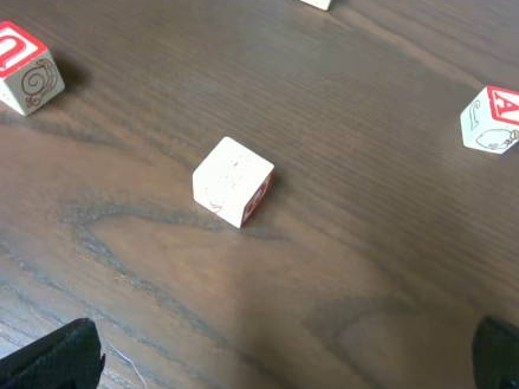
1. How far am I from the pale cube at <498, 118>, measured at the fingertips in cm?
21.9 cm
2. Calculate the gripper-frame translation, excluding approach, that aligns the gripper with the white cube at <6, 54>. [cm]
left by 14.1 cm, up by 6.2 cm
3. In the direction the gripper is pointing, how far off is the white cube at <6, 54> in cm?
13.7 cm
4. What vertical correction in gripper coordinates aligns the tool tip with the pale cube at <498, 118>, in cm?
up by 2.3 cm
